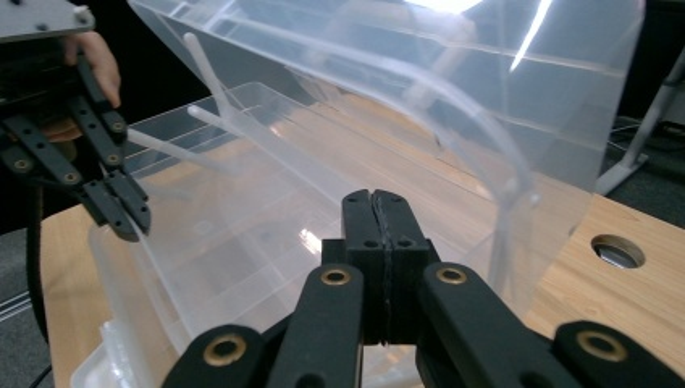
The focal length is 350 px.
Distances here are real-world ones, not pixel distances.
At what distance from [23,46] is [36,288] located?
0.318m

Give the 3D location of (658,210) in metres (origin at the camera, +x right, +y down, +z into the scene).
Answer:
(1.187, 0.064, 1.307)

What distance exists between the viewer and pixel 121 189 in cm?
21.3

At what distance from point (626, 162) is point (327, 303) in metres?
1.832

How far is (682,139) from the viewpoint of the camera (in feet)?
5.293

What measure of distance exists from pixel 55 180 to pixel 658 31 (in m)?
2.092

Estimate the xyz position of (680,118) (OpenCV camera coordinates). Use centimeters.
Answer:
(126.0, -27.9, 129.9)

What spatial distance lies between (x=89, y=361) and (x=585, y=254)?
471 mm

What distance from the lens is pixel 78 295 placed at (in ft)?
1.279

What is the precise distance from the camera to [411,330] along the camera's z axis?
0.259 ft

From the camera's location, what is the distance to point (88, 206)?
0.197m

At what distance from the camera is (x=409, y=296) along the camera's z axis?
0.257 ft

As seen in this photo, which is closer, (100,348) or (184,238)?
(100,348)

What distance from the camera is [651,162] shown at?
151.7cm

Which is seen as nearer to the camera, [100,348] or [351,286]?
[351,286]

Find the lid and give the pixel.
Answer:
(420, 89)

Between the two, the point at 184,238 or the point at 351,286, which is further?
the point at 184,238

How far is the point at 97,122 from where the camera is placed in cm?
21.0
